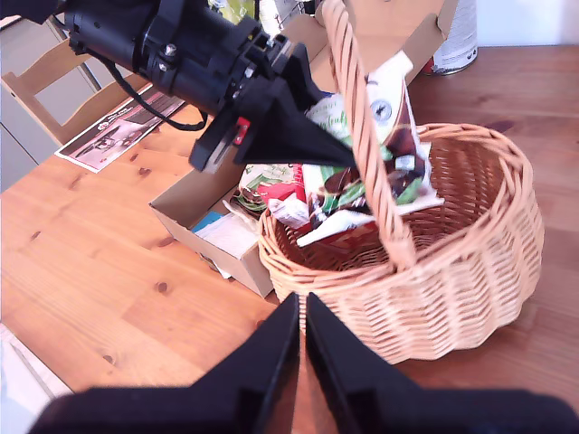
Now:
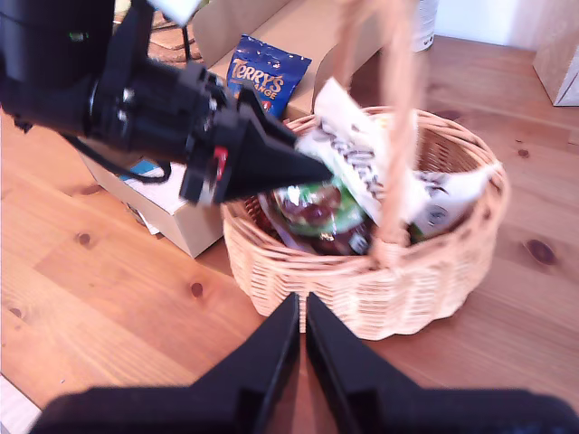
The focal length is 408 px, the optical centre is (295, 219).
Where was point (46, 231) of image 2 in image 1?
[130, 283]
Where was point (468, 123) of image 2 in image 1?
[520, 131]
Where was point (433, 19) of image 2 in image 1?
[474, 32]
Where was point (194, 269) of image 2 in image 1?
[259, 307]
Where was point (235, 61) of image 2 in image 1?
hidden
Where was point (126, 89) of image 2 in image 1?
moved
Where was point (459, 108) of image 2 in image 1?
[510, 118]
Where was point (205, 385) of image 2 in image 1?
on the gripper
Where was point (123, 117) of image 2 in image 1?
moved
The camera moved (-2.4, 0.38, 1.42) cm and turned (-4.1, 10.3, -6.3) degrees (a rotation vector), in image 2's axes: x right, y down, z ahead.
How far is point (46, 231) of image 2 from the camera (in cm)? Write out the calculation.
In image 1: (130, 283)
Lens distortion: small
Without the rotation = (130, 283) rotated by (4.1, -10.3, 6.3) degrees = (33, 234)
Disparity in x = 33 - 46 = -13 px
Pixels from centre = 33 - 295 = -262 px
Depth = (focal length * move right - pixels from centre * move ahead) / disparity = (408 * (-2.4) - (-262) * 1.42) / (-13) = (-979.2 - (-372.04)) / (-13) = -607.16 / (-13) = 46.7 cm
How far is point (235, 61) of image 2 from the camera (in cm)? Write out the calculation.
In image 1: hidden, so can't triangulate
Estimated depth ~ 51.7 cm
